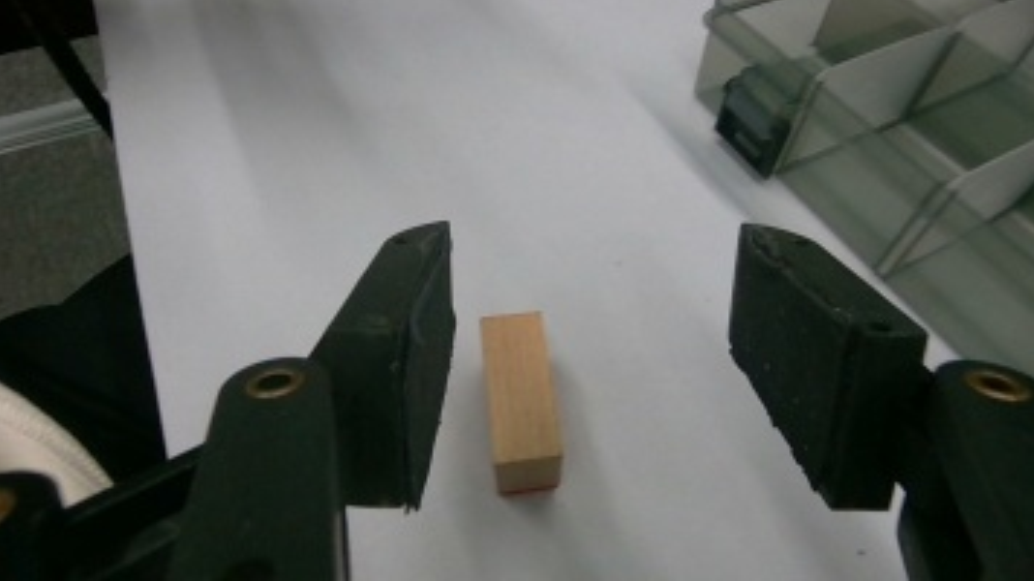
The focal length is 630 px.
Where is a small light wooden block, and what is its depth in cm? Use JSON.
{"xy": [524, 428], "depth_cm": 13.4}
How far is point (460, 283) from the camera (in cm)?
18.7
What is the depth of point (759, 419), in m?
0.164
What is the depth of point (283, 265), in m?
0.189
